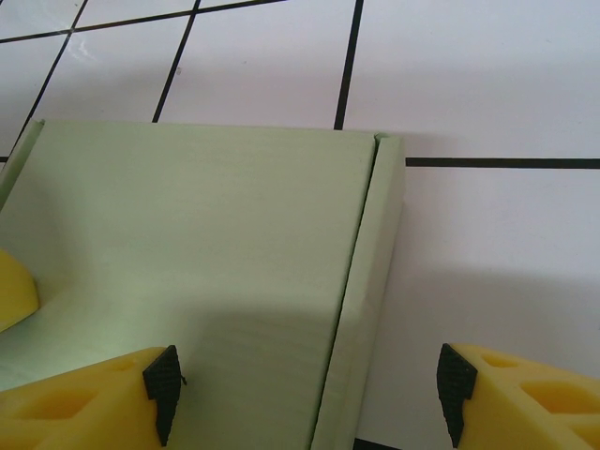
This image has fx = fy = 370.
The spot at (x=283, y=391) is how far from the camera?
Options: 14.8 centimeters | 9.1 centimeters
Answer: 9.1 centimeters
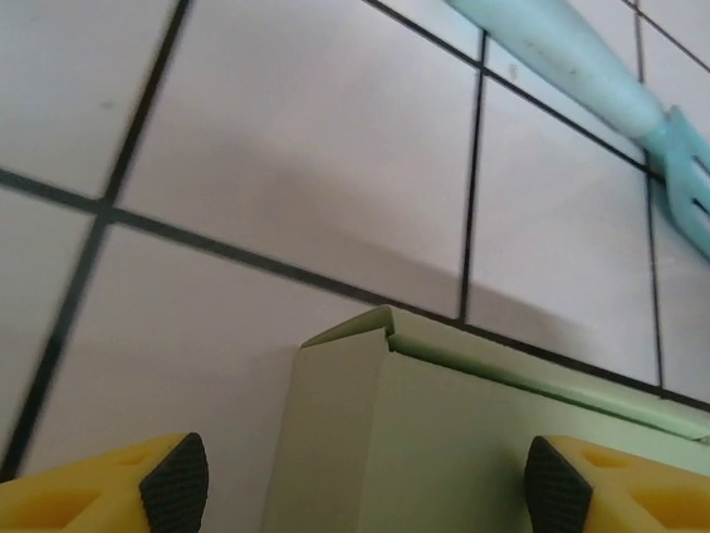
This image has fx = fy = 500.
The spot at (x=677, y=208) is how far from the camera?
Options: 5.9 centimeters | 21.4 centimeters | 11.3 centimeters
Answer: 21.4 centimeters
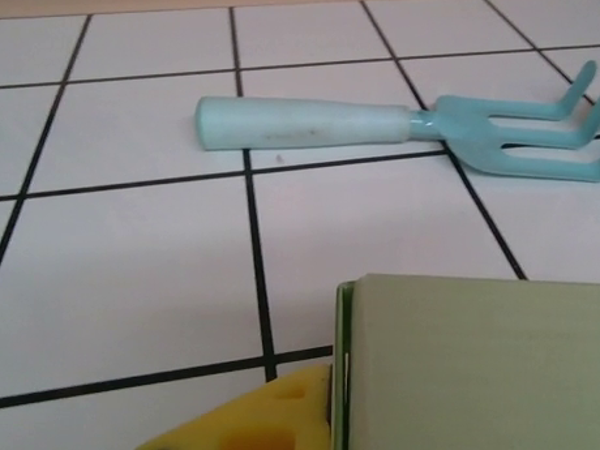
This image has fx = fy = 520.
The spot at (x=315, y=230) is how far from the camera?
Options: 6.4 centimeters | 9.6 centimeters | 14.5 centimeters | 21.7 centimeters
Answer: 21.7 centimeters
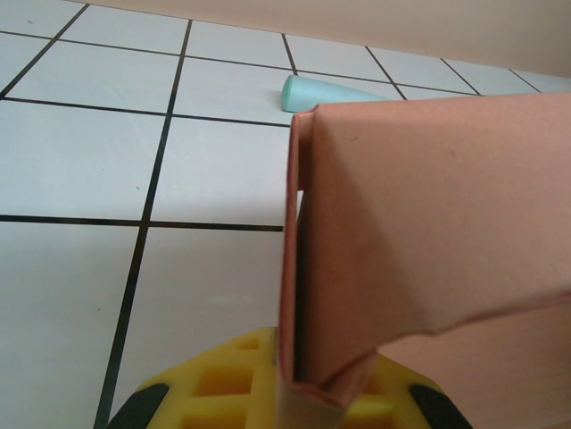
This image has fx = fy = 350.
The spot at (x=543, y=410) is how far from the camera?
Options: 6.3 centimeters | 12.8 centimeters | 52.1 centimeters | 25.8 centimeters
Answer: 12.8 centimeters
